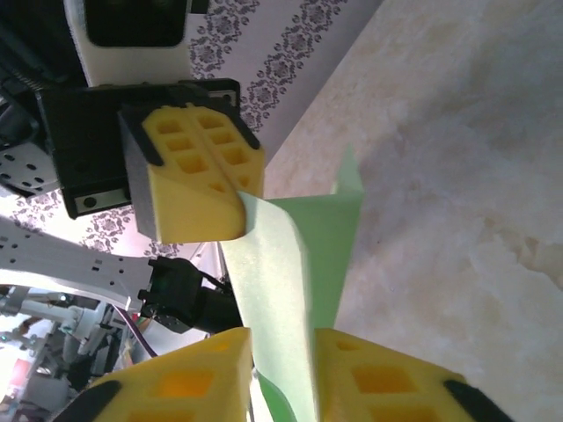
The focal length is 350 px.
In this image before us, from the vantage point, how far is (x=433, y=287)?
11.55 inches

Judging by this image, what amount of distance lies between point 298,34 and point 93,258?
0.53 m

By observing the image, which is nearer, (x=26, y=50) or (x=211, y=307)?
(x=26, y=50)

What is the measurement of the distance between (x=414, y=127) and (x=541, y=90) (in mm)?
127

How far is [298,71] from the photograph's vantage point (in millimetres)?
692

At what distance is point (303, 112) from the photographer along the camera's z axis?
0.73 m

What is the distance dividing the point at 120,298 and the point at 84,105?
34.3 cm

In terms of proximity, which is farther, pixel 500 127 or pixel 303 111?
pixel 303 111

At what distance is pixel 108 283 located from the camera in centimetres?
42.8

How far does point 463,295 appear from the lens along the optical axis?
26.9 cm

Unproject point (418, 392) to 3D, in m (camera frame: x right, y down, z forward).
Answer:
(0.024, 0.031, 0.061)

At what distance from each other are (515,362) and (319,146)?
409 mm

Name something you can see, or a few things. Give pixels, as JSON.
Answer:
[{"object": "paper", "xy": [281, 265]}]

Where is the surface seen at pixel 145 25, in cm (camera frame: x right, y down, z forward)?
(-5.9, -8.2, 14.9)

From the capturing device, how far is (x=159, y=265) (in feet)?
1.54

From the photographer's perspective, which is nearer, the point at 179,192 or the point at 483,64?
the point at 179,192

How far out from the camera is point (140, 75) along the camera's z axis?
0.543ft

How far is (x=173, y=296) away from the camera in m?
0.45
